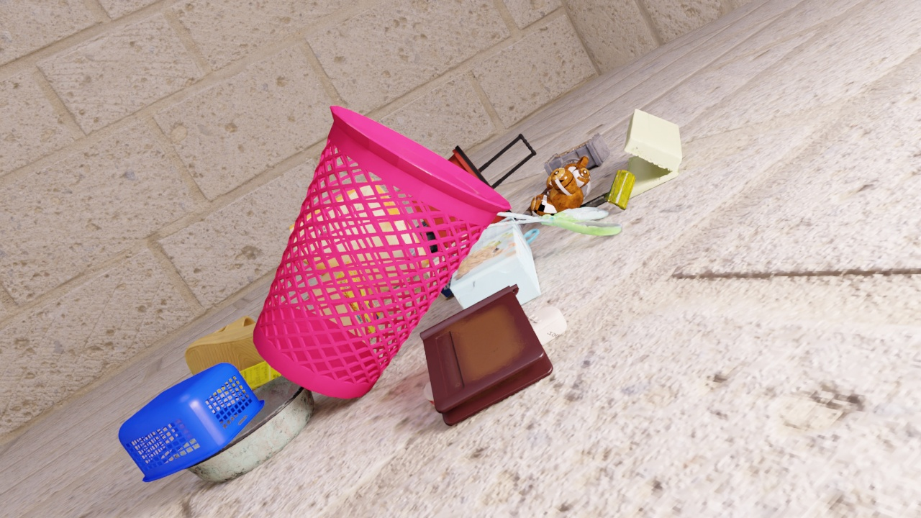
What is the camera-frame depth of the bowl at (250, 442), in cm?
66.3
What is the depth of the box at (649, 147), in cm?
83.7
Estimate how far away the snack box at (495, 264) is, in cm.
70.5
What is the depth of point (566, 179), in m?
0.986
